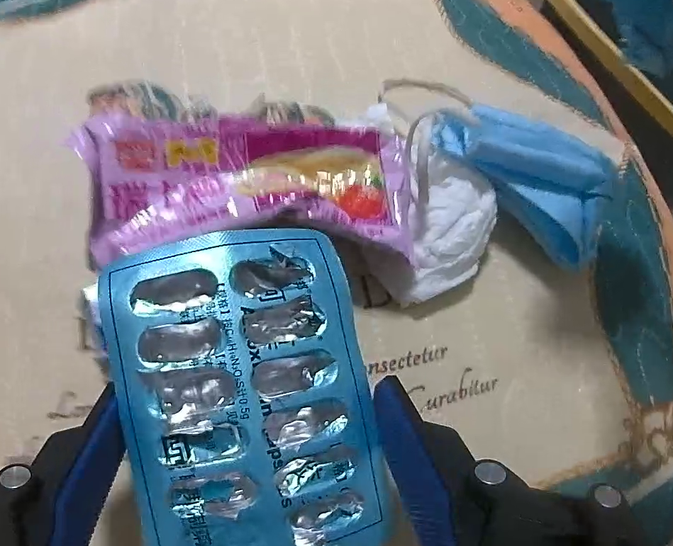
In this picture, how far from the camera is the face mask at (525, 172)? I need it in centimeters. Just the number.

15.6

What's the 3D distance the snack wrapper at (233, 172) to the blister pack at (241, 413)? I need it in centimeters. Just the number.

7.9

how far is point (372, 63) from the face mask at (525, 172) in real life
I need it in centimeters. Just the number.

9.9

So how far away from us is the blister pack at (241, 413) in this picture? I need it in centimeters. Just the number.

10.2

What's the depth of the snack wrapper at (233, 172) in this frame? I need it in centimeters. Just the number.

14.0

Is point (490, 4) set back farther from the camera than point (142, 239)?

yes

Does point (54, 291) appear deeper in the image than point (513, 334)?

no

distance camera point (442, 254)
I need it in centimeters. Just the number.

15.0

